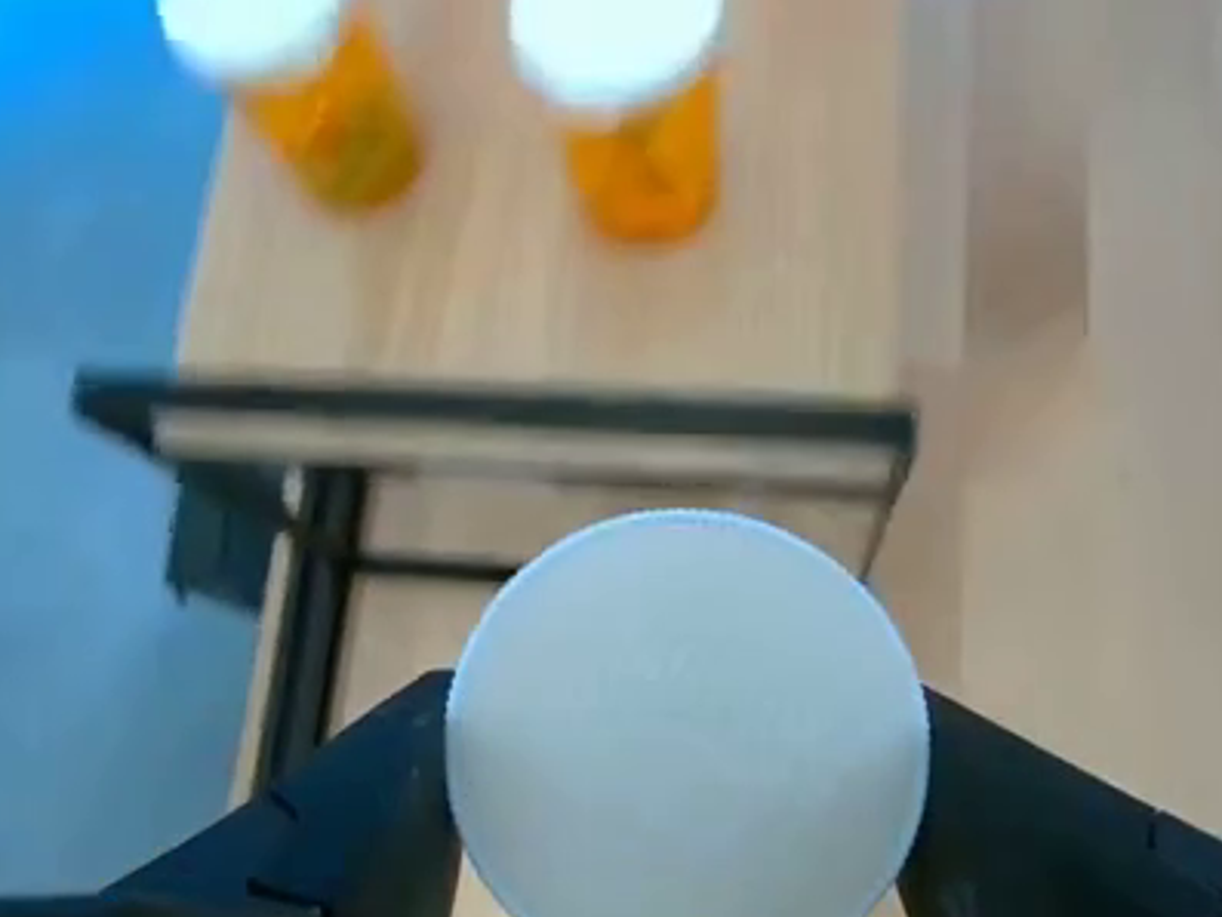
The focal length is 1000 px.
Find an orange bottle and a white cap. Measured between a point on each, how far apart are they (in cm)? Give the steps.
Orange bottle: at (287, 47), depth ≈ 23.4 cm
White cap: at (691, 696), depth ≈ 9.3 cm
Gap in the image plane ≈ 15.7 cm
Depth gap = 23.4 − 9.3 = 14.1 cm
Straight-line distance = √(gap in the image plane² + depth gap²) = √(15.7² + 14.1²) = 21.1 cm
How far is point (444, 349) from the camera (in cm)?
27.2
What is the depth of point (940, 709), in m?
0.094
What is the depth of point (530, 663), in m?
0.095
